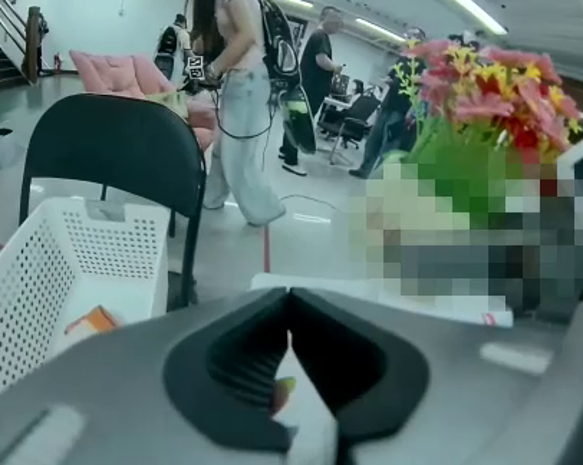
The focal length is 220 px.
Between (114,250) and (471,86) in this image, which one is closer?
(471,86)

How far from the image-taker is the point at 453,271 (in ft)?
0.373

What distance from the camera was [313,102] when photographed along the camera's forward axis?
5.788ft

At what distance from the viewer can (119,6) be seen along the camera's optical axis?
1790 mm

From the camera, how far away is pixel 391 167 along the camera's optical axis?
152 millimetres

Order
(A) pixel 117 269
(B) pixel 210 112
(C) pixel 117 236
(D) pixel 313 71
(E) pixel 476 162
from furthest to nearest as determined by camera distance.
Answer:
(D) pixel 313 71, (B) pixel 210 112, (A) pixel 117 269, (C) pixel 117 236, (E) pixel 476 162

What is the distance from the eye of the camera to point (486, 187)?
11.0 cm

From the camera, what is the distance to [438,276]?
12.0 cm

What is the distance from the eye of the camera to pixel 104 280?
1.338ft

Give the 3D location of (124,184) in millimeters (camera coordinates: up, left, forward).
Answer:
(78, 327, 351)

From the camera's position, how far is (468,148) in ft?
0.346

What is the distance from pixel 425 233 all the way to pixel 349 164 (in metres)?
2.947

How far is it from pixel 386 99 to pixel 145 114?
7.639 ft

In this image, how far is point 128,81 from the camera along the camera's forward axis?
86.1 cm

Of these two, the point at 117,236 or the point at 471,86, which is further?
the point at 117,236

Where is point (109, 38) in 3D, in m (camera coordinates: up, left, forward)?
(3.236, 3.311, 2.102)

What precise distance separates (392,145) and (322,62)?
1.114 metres

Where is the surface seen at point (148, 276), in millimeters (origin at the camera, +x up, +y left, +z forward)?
(-112, 319, 447)

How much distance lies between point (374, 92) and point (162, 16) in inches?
155.37

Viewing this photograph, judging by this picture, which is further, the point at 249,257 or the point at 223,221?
the point at 223,221

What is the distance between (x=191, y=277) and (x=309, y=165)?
2.214 meters

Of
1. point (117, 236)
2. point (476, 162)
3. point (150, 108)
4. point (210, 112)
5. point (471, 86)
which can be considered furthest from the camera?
point (210, 112)

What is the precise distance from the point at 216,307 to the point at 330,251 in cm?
133.0
